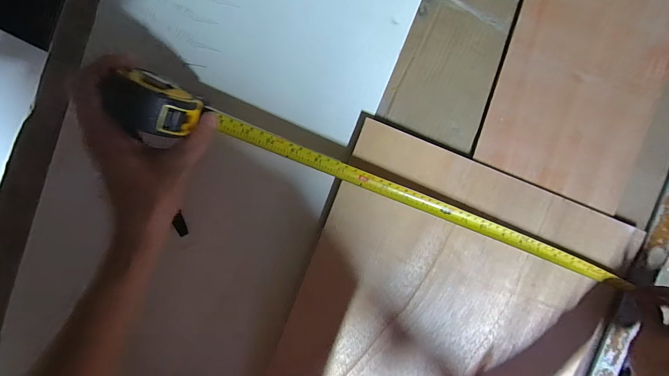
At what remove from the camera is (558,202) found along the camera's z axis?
37.9 centimetres

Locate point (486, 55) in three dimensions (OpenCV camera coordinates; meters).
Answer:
(0.167, -0.146, 0.356)

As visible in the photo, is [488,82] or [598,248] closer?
[488,82]

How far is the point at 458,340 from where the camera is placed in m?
0.401

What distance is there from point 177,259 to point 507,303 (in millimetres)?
397

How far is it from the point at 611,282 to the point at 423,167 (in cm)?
28.0

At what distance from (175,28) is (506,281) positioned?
18.11 inches

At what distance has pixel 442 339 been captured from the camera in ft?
1.303

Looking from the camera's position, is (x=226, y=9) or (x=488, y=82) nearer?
(x=226, y=9)

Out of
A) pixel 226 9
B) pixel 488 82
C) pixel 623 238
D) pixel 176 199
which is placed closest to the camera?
pixel 176 199

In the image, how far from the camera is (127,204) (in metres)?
0.252

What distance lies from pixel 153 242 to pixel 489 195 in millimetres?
346

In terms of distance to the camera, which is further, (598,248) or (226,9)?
(598,248)

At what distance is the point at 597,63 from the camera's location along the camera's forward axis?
1.199 ft

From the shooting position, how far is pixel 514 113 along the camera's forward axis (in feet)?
1.193

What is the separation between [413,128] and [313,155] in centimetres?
12.2

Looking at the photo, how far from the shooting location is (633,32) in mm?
365

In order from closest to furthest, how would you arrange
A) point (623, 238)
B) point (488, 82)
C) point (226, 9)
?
point (226, 9)
point (488, 82)
point (623, 238)

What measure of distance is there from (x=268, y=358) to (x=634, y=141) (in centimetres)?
50.7

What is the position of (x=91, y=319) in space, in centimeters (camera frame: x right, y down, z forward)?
(-18.2, 9.9, 24.3)

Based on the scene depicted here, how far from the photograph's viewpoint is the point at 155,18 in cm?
31.4

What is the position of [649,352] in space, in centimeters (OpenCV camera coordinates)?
(34.2, 17.9, 35.1)

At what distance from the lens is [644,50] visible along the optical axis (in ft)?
1.215
